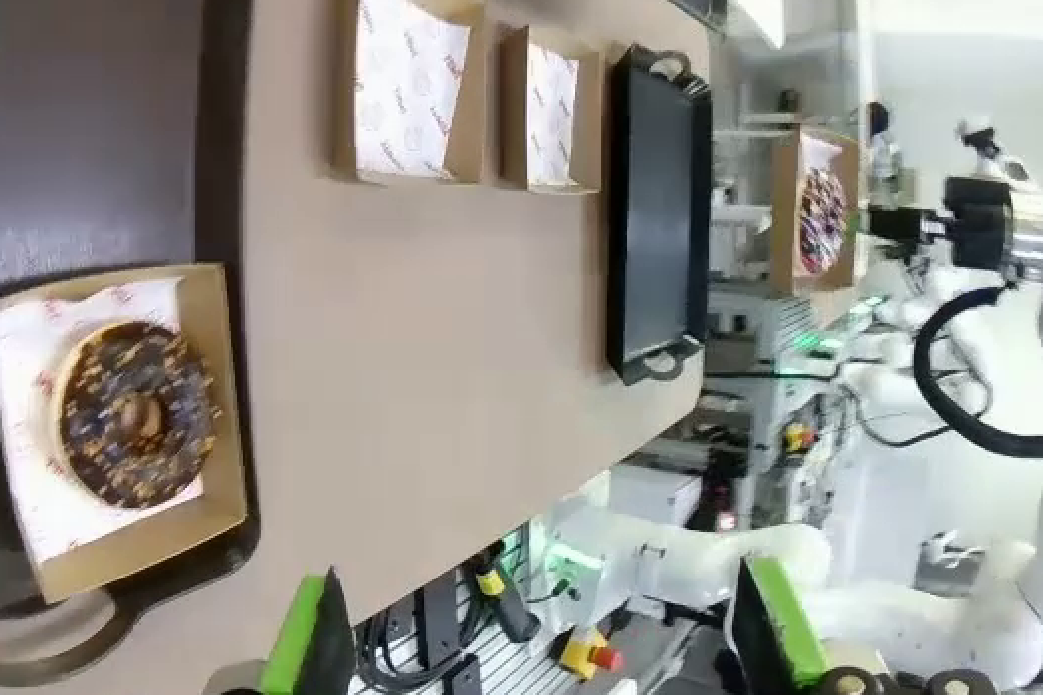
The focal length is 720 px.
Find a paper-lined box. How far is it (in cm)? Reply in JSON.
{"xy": [554, 74], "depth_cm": 64.4}
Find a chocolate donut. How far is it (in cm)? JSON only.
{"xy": [134, 413], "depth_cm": 30.8}
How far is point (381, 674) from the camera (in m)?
0.744
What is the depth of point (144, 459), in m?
0.309
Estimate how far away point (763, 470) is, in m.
2.466
